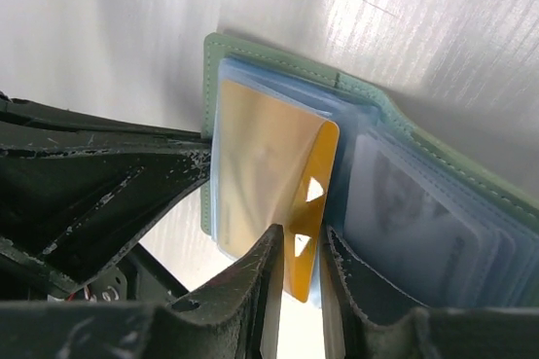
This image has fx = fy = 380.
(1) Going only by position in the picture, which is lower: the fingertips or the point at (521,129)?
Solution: the fingertips
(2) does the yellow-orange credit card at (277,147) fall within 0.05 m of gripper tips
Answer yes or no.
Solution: yes
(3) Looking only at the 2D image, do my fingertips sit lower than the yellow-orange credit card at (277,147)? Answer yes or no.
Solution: yes
